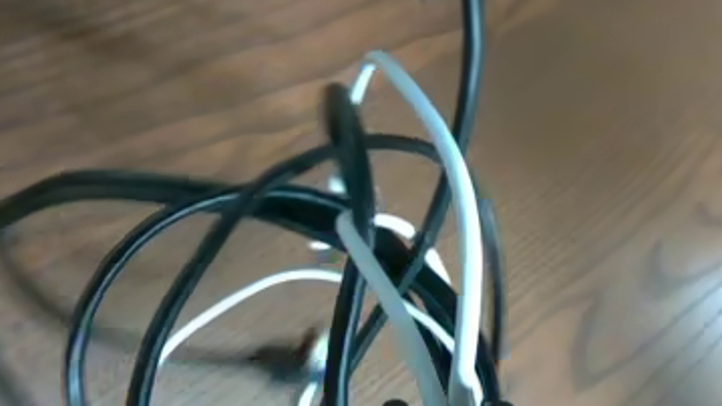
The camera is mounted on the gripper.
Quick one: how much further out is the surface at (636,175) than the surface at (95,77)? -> 0.133 m
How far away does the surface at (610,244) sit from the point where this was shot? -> 0.426 m
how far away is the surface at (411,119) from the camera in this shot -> 0.385 m
